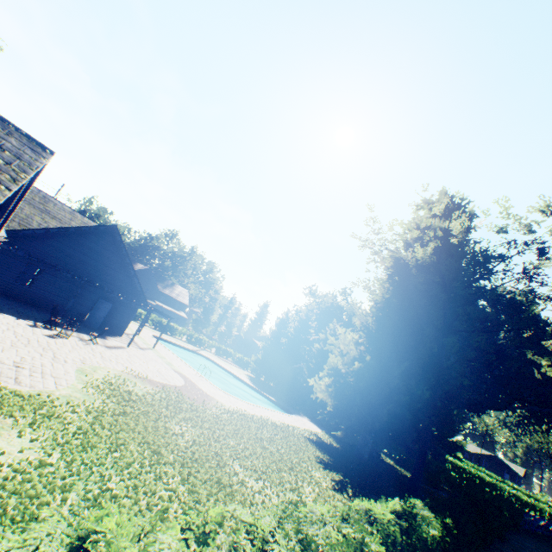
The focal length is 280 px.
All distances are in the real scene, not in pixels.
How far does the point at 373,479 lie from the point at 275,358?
25.6m

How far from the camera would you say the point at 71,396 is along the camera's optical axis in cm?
909

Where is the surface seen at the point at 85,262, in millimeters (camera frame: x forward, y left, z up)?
(21094, 14535, 1022)

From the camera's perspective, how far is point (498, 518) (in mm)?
16797

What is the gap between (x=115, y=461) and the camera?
269 inches

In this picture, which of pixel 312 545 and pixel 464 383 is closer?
pixel 312 545

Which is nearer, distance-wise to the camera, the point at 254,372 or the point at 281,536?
the point at 281,536

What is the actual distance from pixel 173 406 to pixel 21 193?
10.1 m

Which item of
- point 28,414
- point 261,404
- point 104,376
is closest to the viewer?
point 28,414

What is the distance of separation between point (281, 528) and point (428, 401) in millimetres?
21452

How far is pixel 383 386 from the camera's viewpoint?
19.3m

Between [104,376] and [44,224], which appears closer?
[104,376]

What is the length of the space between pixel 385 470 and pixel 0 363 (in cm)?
2422

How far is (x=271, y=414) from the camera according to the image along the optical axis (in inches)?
846

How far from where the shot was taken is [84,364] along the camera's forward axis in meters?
12.6

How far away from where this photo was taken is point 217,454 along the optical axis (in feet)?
32.7

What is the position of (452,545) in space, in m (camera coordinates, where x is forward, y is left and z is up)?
(9.05, -5.78, -8.83)

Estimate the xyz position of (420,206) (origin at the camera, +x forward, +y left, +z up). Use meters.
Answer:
(18.38, -9.62, 4.62)

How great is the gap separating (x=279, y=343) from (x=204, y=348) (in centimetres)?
1431

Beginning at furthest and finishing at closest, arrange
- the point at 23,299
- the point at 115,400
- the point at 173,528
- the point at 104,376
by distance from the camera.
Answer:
the point at 23,299
the point at 104,376
the point at 115,400
the point at 173,528

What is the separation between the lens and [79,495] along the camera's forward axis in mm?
5309

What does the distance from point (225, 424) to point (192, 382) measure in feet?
22.4

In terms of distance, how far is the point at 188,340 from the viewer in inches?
1857
